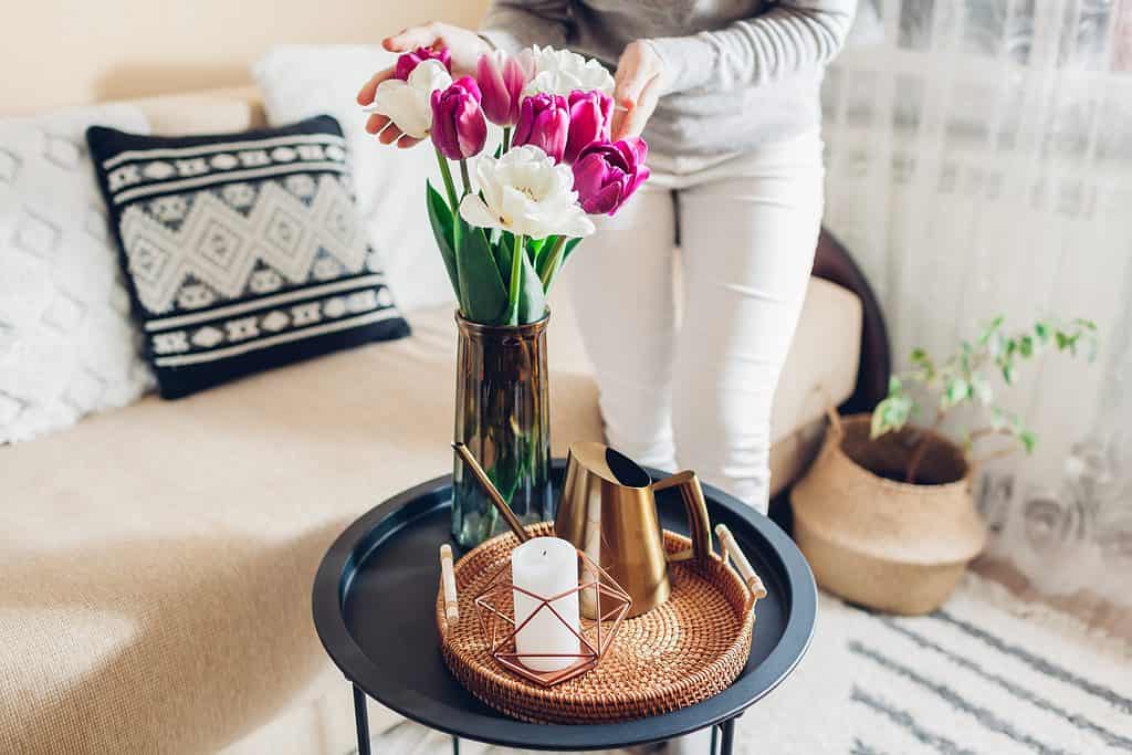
How much further away from here is the sofa cushion at [241, 250] than the tulip bouquet at [520, 174]?
Answer: 0.78 m.
How much further away from here is the white textured pillow at [371, 158] than the glass vase at [502, 426]?
Answer: 0.87 m.
How much further away from here is the spot at pixel [405, 521] than the brass watering can at [616, 520]?
Answer: 0.24 m.
